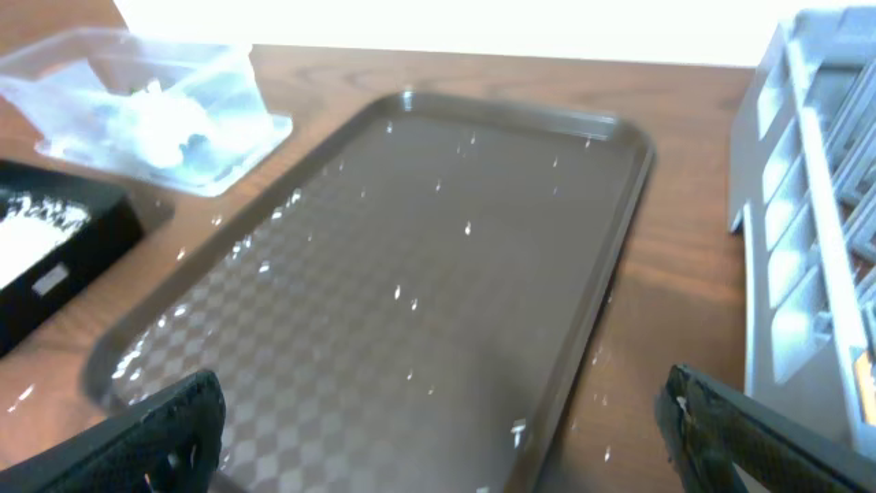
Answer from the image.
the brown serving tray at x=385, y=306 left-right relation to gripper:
left
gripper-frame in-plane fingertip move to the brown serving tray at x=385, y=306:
left by 0.035 meters, down by 0.096 meters
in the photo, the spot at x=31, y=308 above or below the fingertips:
above
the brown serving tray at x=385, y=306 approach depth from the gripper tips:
0.191 meters
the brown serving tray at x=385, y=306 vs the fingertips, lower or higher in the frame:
higher
